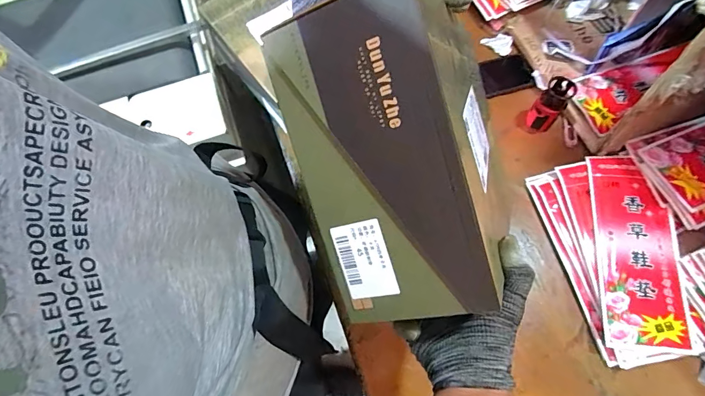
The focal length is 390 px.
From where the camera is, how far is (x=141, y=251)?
0.826 feet

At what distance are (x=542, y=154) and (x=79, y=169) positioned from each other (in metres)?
0.681

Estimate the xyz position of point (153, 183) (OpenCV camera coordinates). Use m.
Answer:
(-0.131, -0.010, 0.258)

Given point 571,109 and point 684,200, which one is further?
point 571,109

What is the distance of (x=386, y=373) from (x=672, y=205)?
1.657 ft

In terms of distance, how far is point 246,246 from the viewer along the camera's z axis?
333mm

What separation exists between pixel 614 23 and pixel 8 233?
0.954m

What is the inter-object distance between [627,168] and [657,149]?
0.048m

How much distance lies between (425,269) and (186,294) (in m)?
0.175

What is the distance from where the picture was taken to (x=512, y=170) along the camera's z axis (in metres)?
0.688

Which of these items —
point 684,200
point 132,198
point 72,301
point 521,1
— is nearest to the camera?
point 72,301

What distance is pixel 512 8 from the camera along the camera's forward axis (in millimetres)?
768

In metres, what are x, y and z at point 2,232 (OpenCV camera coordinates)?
(-0.162, 0.016, 0.182)

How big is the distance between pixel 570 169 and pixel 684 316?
0.260 m

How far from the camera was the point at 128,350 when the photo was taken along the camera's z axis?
0.702ft

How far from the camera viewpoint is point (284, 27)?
0.987 ft

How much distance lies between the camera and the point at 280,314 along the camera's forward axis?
344mm

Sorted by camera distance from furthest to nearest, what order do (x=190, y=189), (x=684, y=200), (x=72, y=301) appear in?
(x=684, y=200), (x=190, y=189), (x=72, y=301)

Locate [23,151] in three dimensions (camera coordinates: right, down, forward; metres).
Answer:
(-0.163, -0.023, 0.194)

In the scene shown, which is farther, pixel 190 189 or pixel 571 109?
pixel 571 109

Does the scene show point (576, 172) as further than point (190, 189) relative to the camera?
Yes

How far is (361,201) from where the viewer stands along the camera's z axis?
313mm

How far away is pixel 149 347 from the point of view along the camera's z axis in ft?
0.750
